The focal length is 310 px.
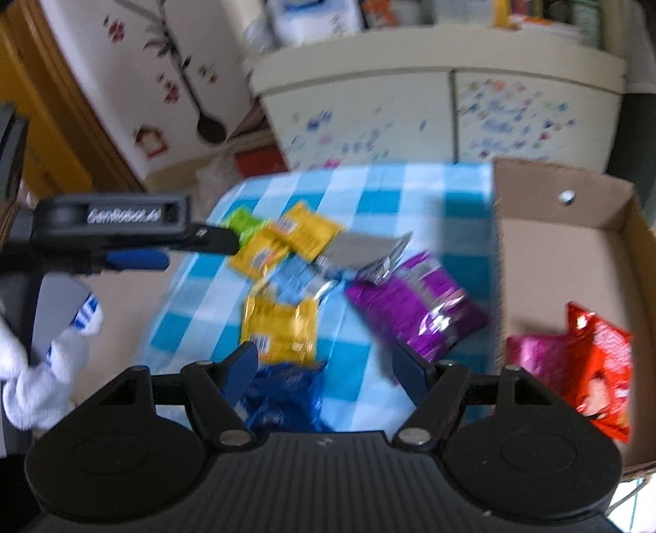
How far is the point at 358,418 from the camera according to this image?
226 mm

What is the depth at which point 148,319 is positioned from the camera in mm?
785

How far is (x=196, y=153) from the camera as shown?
1.065 m

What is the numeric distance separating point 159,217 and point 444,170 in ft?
1.255

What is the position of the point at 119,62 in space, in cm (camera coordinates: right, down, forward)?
(-75.8, -78.9, 72.4)

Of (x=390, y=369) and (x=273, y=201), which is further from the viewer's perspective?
(x=273, y=201)

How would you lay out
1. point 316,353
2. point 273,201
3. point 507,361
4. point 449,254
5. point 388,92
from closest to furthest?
point 507,361
point 316,353
point 449,254
point 388,92
point 273,201

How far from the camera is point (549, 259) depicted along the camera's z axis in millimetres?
251

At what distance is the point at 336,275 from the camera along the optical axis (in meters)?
0.296

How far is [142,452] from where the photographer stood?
0.148 feet

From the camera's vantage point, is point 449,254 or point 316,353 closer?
point 316,353

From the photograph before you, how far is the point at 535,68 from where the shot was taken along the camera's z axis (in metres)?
0.241

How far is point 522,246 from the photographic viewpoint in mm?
271

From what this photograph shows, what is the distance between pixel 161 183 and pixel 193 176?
200 mm

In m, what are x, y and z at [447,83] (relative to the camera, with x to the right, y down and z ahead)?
(0.152, -0.240, 0.303)

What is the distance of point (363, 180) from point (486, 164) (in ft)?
0.609

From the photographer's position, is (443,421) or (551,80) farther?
(551,80)

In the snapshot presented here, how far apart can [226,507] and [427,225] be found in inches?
13.33

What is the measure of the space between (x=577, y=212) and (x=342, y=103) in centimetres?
32.6

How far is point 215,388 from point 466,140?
0.423 meters

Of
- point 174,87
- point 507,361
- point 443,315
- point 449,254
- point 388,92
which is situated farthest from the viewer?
point 174,87

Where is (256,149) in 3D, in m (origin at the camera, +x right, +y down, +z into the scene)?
(-0.157, -0.293, 0.651)

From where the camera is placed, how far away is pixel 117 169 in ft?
3.342
